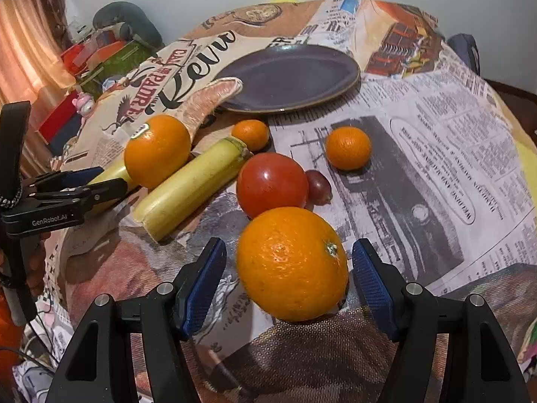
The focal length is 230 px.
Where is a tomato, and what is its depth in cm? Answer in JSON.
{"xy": [272, 180], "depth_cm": 14.0}
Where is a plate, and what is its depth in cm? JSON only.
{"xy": [289, 77], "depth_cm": 28.3}
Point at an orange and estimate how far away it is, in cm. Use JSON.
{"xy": [291, 258], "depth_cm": 9.0}
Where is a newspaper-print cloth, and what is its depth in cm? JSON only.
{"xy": [443, 200], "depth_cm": 15.0}
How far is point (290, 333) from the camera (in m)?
0.111
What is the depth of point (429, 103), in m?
0.221
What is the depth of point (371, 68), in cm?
27.7
